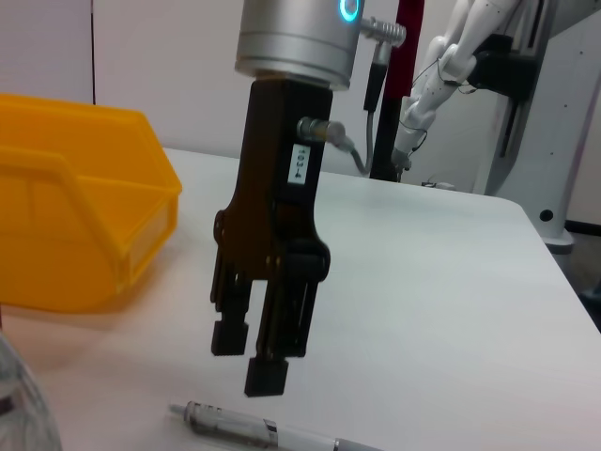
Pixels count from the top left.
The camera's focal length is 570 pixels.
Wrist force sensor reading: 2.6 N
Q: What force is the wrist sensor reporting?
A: The wrist sensor is reporting a force of 2.6 N.
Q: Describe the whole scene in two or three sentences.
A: A black two-fingered gripper on a silver robot wrist hangs over a white table, with a pen-like object lying below it. A yellow-orange plastic bin sits on the left, and part of a clear object shows at the lower left edge. Behind the table are a pale wall and some white robotic equipment.
Q: Find the distance between the pen at pixel (264, 431) and the surface at (516, 261). (in centimeters) Leave out the unit.
A: 36.2
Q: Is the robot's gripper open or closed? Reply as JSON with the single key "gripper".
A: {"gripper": "open"}
